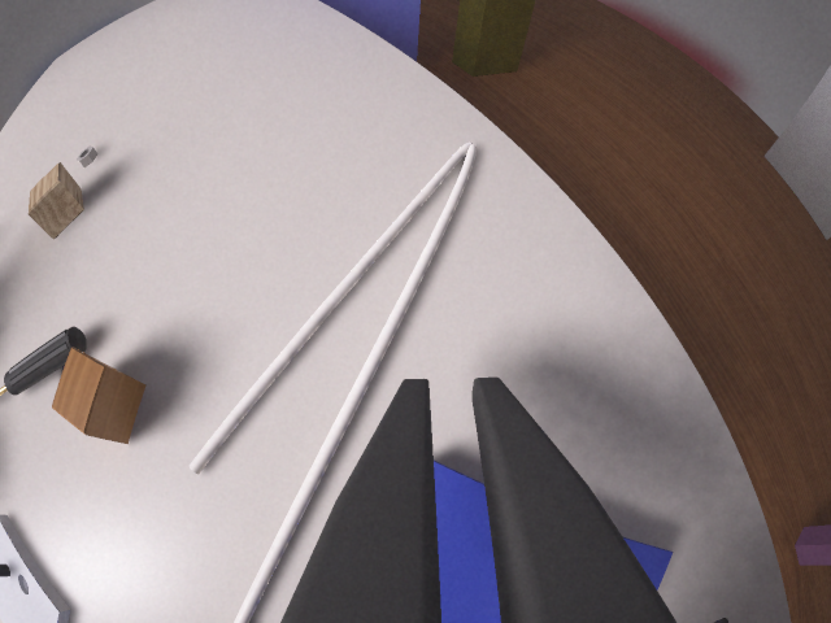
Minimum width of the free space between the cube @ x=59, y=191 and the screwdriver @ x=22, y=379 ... 0.091 m
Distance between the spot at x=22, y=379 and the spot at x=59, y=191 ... 0.117 m
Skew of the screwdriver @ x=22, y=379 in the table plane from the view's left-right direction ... 26°
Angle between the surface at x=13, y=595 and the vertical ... 90°
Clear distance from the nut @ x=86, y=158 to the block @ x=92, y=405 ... 0.193 m
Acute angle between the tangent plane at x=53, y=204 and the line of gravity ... 0°
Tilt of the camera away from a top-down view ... 25°
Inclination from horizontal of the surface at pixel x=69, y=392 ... 0°
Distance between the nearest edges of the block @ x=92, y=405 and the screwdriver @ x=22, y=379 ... 0.019 m
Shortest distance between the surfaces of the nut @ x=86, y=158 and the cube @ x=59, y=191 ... 0.033 m
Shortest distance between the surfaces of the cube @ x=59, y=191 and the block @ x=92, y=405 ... 0.129 m
